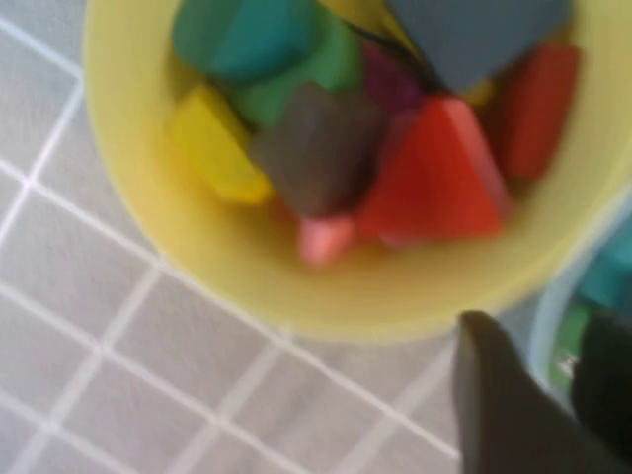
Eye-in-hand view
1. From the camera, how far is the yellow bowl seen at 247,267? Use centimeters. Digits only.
15.3
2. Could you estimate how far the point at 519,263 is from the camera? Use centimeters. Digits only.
13.9
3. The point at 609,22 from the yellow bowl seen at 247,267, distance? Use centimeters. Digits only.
10.0
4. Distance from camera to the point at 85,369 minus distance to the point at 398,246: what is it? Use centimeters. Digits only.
5.1
